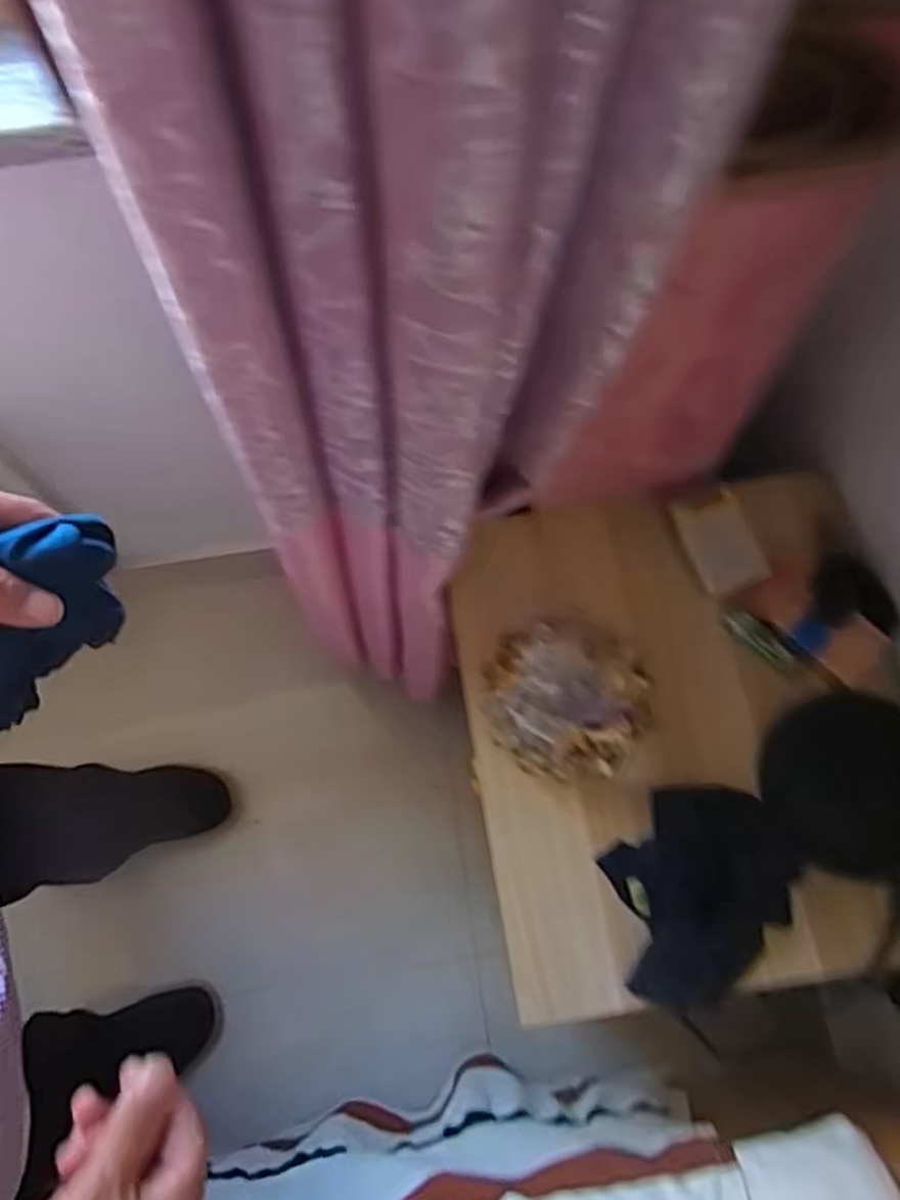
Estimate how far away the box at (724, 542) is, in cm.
66.9
